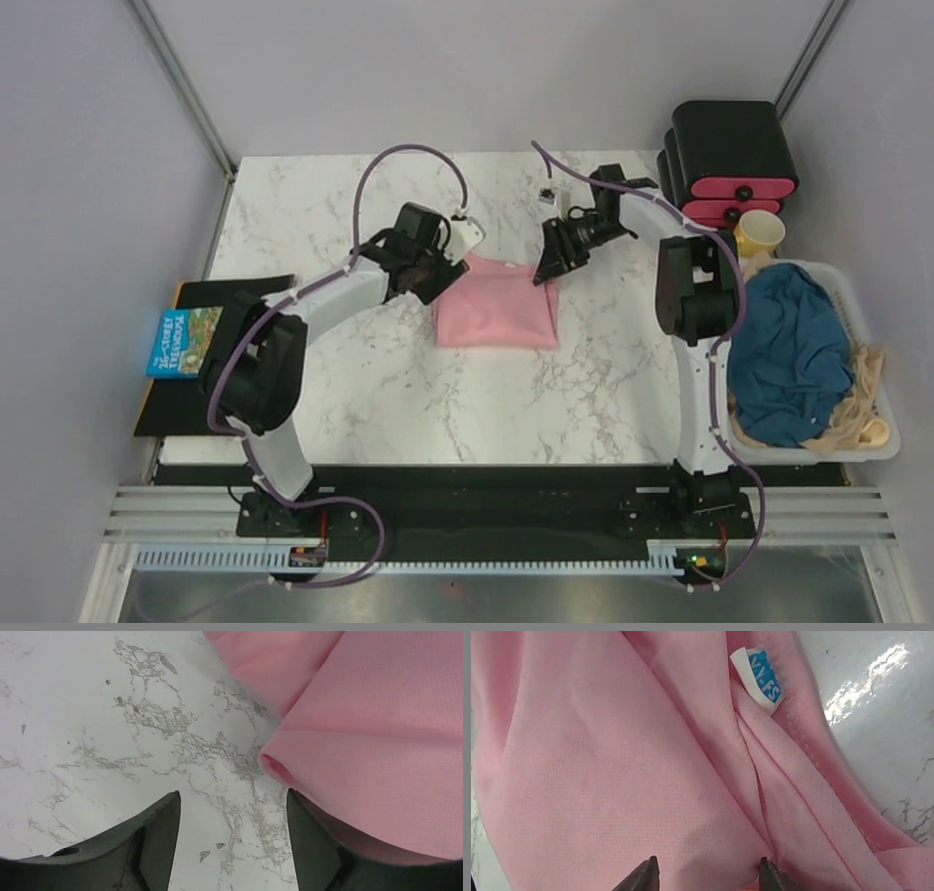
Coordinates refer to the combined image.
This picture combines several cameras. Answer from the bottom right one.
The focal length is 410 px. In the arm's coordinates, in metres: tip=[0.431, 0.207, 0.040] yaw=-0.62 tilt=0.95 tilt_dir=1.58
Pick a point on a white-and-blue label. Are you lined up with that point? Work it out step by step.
White-and-blue label: pixel (757, 677)
Going straight down, the gripper lands at: (708, 873)
Error right in the image ≈ 0.012 m
Error up in the image ≈ 0.070 m
Image right, in the arm's axes = (cos(yaw), sin(yaw)) = (cos(-0.62), sin(-0.62)) = (0.814, -0.581)
Image up, in the arm's axes = (-sin(yaw), cos(yaw)) = (0.581, 0.814)
Move = error right × image right + error up × image up = 0.012 × (0.814, -0.581) + 0.070 × (0.581, 0.814) = (0.050, 0.050) m
New position = tip + move = (0.431, 0.207) + (0.050, 0.050) = (0.481, 0.257) m
Distance to move = √(0.050² + 0.050²) = 0.071 m
Lined up (within 0.02 m)? 0.071 ≥ 0.02, so no
